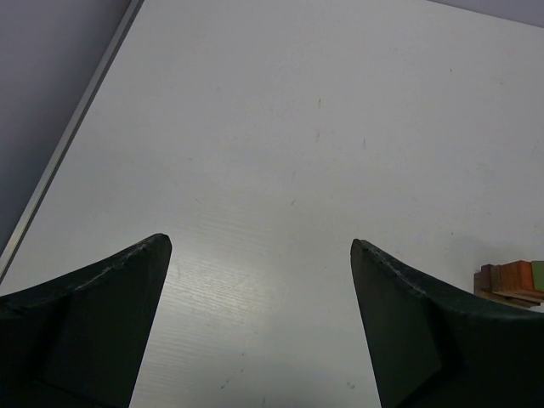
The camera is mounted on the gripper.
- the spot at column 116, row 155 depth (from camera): 16 inches
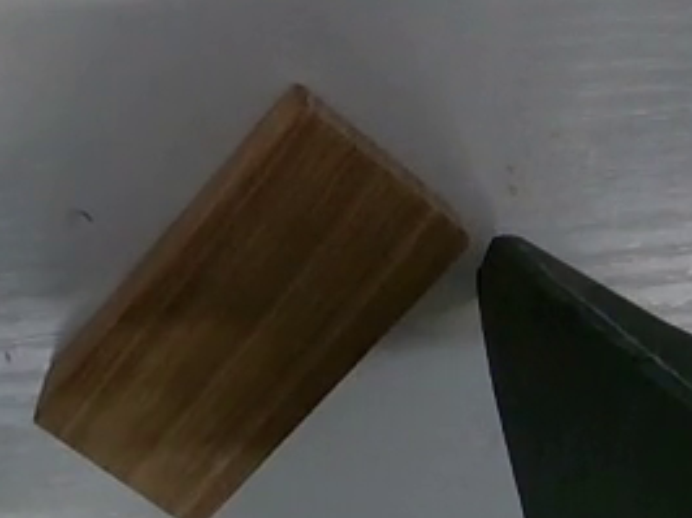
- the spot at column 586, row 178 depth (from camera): 6 inches
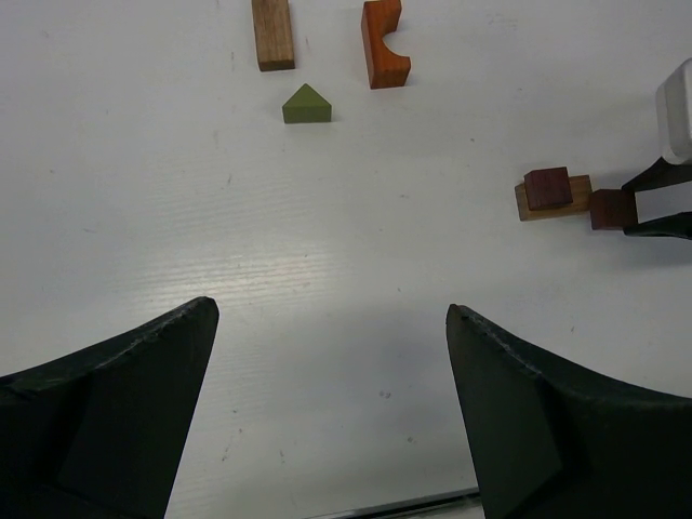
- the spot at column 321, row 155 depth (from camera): 14 inches
